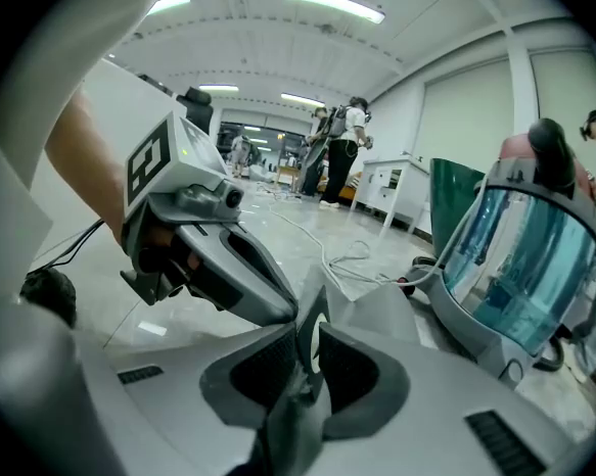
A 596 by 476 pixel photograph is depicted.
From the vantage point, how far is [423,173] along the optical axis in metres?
1.348

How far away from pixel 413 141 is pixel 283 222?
2.556 m

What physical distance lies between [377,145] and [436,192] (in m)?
2.462

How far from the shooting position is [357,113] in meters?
1.572

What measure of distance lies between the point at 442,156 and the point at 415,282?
2.204 meters

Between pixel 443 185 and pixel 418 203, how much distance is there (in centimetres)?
94.2

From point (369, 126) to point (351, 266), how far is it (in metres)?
3.988

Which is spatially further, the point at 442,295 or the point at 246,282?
the point at 442,295

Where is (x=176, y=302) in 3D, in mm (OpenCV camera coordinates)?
(-194, 99, 200)

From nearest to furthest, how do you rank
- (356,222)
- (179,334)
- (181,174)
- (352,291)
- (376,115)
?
(181,174)
(179,334)
(352,291)
(356,222)
(376,115)

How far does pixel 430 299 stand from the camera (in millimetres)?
244

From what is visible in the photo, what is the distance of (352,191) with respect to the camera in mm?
2650

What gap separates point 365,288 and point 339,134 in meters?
2.033

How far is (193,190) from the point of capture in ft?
0.360

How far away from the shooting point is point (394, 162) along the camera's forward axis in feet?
4.892

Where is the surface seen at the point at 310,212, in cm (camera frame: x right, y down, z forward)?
(9.1, -18.9, 115.5)

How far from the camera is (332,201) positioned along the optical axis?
6.688 ft

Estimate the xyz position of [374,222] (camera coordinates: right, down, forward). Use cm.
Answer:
(83.4, -18.1, 157.2)

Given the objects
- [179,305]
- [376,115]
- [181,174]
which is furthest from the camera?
[376,115]

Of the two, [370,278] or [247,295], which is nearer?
[247,295]

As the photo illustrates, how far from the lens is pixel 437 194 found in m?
0.769

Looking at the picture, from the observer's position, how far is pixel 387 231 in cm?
125.2

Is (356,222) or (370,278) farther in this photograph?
(356,222)
